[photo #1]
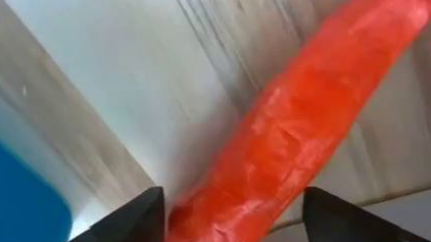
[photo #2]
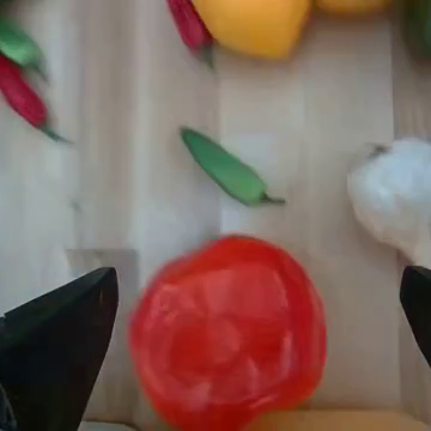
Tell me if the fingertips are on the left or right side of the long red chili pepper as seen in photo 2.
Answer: right
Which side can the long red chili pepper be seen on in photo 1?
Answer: right
